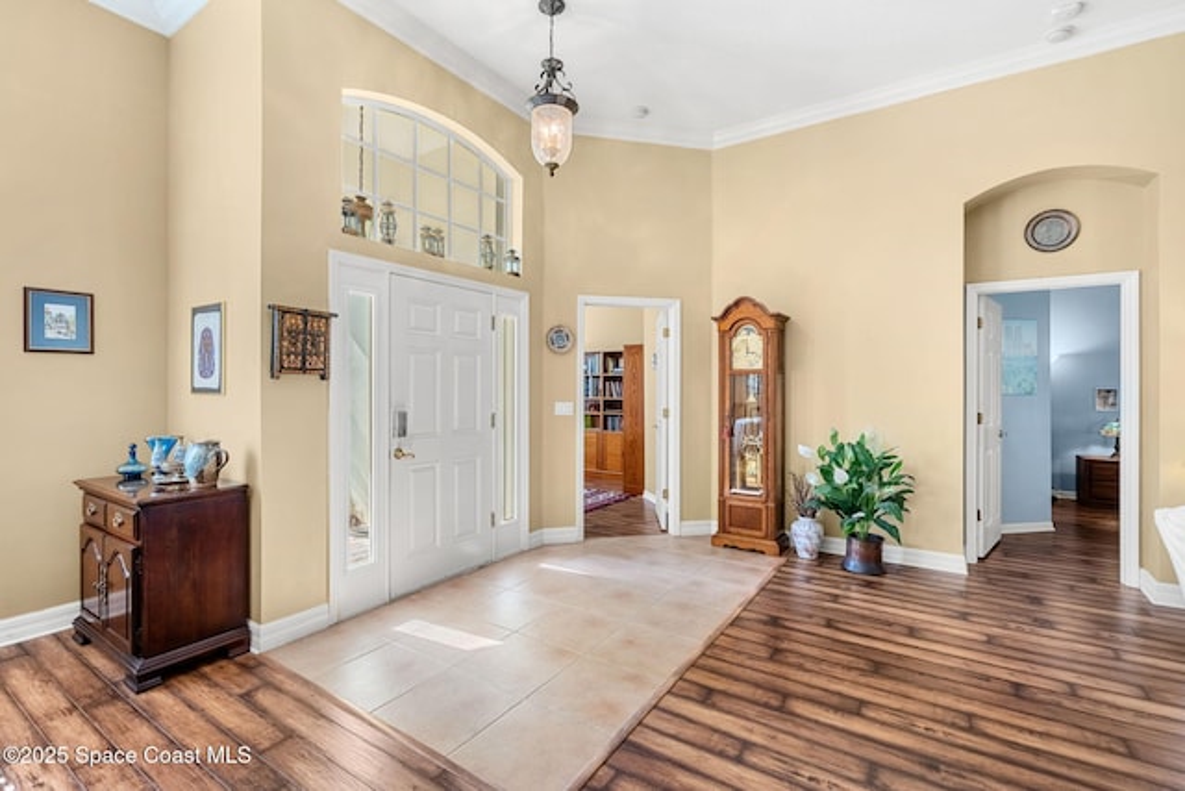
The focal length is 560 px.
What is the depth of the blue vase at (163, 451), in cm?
288.9
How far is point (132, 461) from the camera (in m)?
2.888
